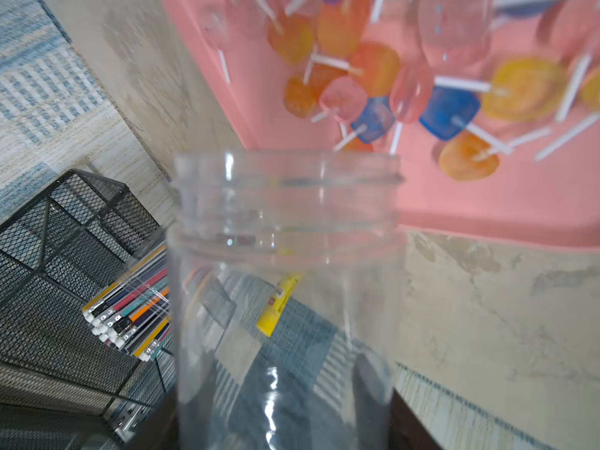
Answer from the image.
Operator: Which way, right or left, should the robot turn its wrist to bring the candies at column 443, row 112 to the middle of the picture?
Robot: right
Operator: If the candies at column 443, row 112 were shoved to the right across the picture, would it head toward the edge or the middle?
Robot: the edge
